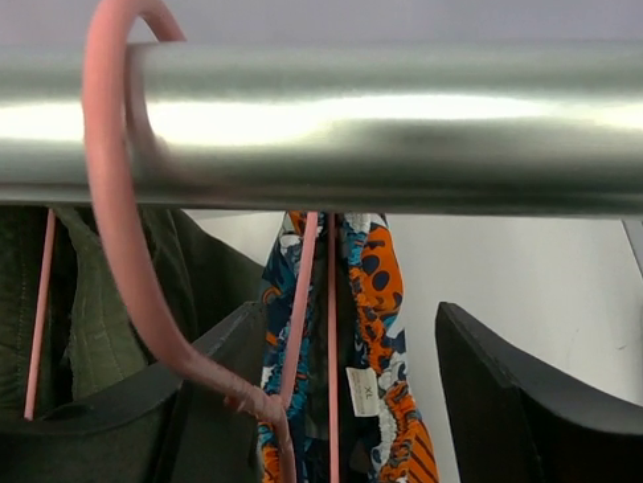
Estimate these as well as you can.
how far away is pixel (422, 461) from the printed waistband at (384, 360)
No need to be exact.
0.05 meters
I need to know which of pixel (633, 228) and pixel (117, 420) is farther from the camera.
pixel (633, 228)
